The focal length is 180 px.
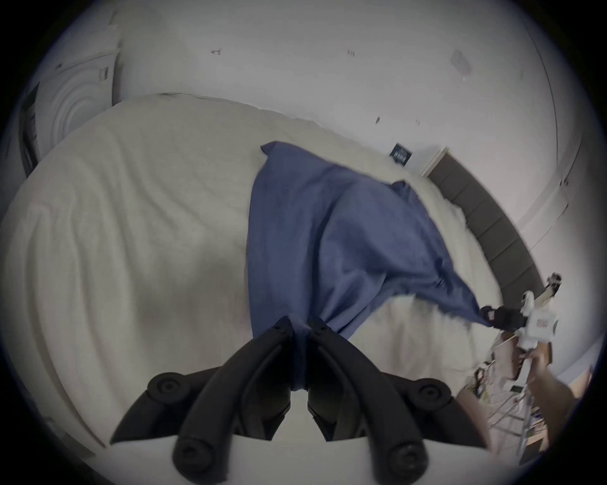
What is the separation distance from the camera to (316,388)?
77 mm

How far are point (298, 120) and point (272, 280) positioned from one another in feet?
2.592

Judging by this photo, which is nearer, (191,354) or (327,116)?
(191,354)

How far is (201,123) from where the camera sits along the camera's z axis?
36.4 cm

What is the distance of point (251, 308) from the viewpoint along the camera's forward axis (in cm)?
16.1

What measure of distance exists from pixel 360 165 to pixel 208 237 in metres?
0.556

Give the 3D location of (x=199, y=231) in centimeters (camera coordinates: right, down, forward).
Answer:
(-12.6, -1.4, 19.3)

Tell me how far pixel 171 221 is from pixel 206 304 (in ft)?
0.381

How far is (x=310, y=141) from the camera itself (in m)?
0.531

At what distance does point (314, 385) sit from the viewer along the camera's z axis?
7.9 centimetres

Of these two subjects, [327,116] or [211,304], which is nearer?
[211,304]

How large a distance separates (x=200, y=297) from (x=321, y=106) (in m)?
1.035

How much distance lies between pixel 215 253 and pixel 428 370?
0.360 m

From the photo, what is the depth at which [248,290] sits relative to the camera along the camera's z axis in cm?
17.5

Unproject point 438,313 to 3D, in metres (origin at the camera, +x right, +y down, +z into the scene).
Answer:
(0.281, 0.148, 0.288)

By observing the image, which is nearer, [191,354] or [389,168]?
[191,354]

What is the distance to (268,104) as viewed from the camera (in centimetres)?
74.1

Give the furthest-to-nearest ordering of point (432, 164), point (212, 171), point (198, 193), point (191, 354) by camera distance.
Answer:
point (432, 164) → point (212, 171) → point (198, 193) → point (191, 354)

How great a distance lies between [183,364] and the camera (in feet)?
0.364

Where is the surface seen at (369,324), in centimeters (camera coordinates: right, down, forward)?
(8.7, 10.9, 21.4)

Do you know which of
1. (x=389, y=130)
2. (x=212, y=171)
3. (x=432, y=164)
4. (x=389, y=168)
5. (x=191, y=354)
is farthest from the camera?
(x=432, y=164)

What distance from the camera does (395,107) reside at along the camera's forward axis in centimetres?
79.0

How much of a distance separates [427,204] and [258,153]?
0.728m
